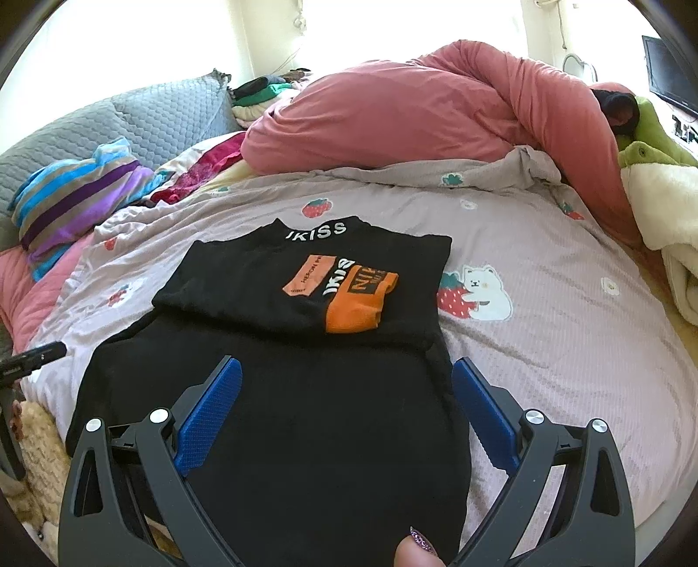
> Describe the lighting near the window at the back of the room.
very bright and overexposed
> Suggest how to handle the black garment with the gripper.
pinch an edge and fold it gently
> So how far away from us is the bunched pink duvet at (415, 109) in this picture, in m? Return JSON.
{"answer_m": 0.423}
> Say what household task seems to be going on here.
folding clothes on a bed
